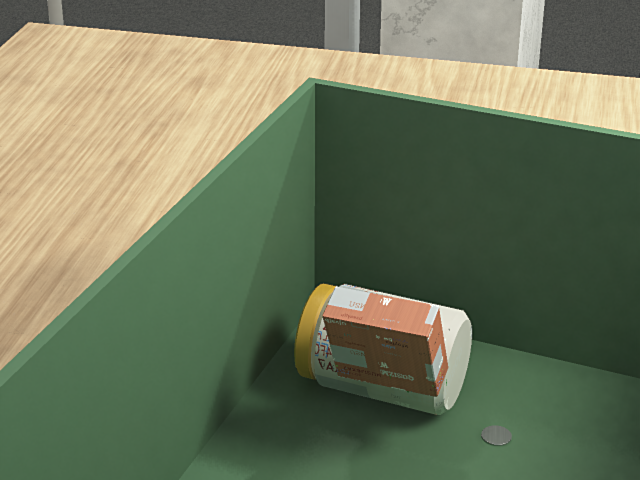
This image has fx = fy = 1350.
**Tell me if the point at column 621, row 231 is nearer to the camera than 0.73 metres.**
no

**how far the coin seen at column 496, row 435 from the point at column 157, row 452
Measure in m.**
Best guess: 0.271 metres.

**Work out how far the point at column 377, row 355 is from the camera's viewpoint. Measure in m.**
Estimated at 1.001 metres.

